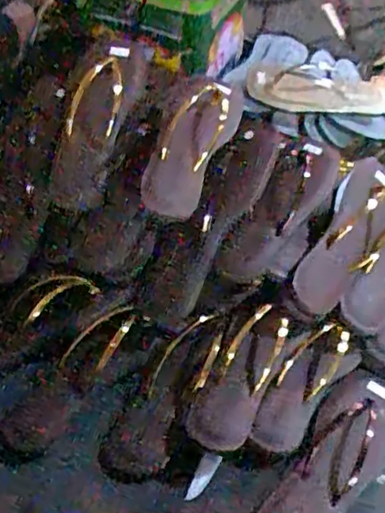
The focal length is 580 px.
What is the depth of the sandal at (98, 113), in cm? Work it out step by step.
Edge pixels: (127, 42), (57, 206)
Physical size ≈ 22.5 cm
Apparent size = √((127 − 57)² + (206 − 42)²) = 178 px
Depth = focal length × physical size ÷ apparent size = 580 × 22.5 ÷ 178 = 73.3 cm
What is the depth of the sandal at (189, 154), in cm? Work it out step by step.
Edge pixels: (213, 80), (165, 219)
Physical size ≈ 17.7 cm
Apparent size = √((213 − 165)² + (219 − 80)²) = 147 px
Depth = focal length × physical size ÷ apparent size = 580 × 17.7 ÷ 147 = 69.8 cm
